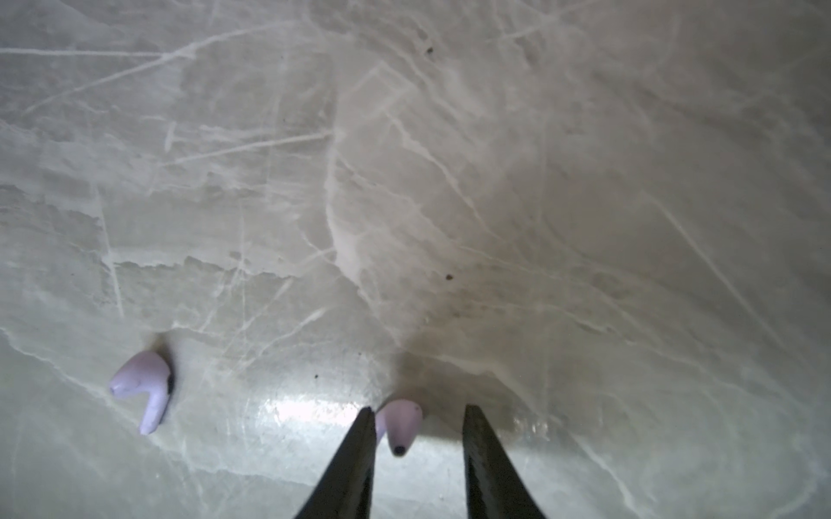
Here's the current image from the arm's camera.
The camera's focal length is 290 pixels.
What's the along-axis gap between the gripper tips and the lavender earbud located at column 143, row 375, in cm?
About 1.6 cm.
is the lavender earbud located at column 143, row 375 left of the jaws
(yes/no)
yes
